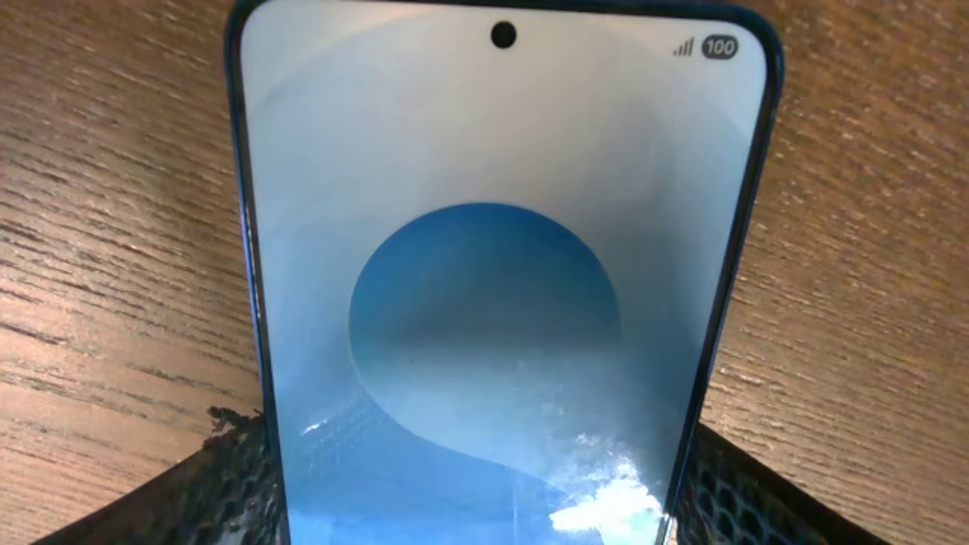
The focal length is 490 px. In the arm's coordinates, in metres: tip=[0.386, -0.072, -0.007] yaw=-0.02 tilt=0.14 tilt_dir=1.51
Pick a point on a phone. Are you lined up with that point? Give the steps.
Phone: pixel (500, 152)
Going straight down, the gripper lands at: (480, 447)
Gap right in the picture ≈ 0.003 m
Gap up in the picture ≈ 0.057 m
Picture right, in the arm's axes = (cos(yaw), sin(yaw)) = (cos(-0.02), sin(-0.02)) = (1.000, -0.020)
Picture up, in the arm's axes = (-sin(yaw), cos(yaw)) = (0.020, 1.000)
Move = gap right × picture right + gap up × picture up = 0.003 × (1.000, -0.020) + 0.057 × (0.020, 1.000) = (0.004, 0.057) m
New position = tip + move = (0.386, -0.072) + (0.004, 0.057) = (0.390, -0.015) m
Distance to move = √(0.004² + 0.057²) = 0.057 m
Lined up (within 0.02 m)? 0.057 ≥ 0.02, so no
